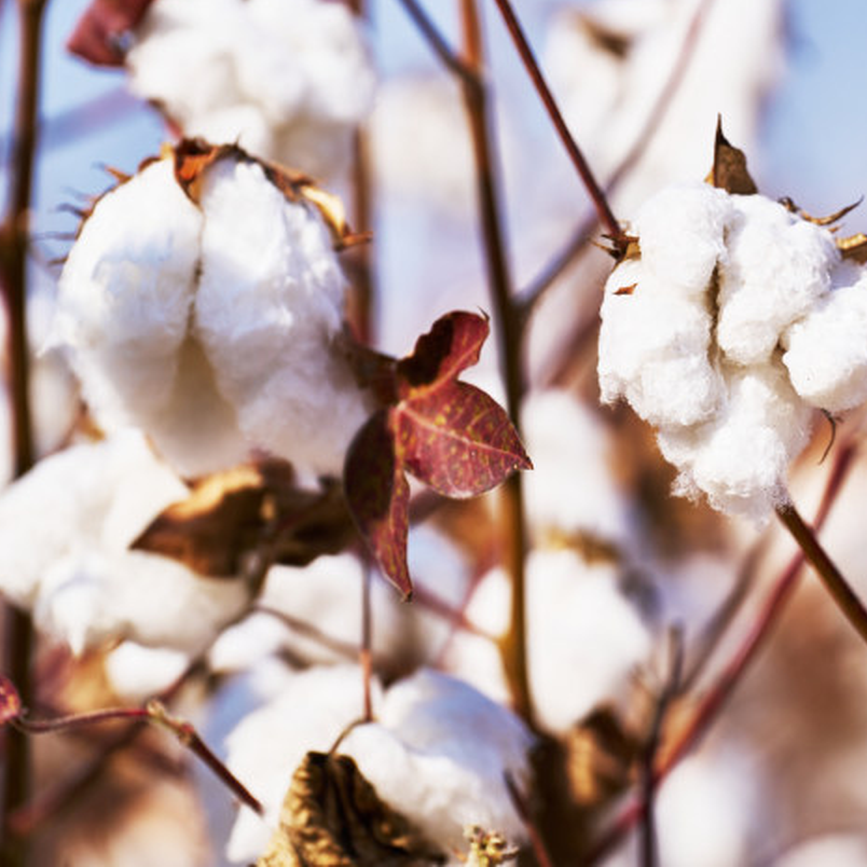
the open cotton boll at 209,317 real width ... 67 millimetres
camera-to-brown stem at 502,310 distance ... 588 millimetres
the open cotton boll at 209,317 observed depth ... 459 millimetres
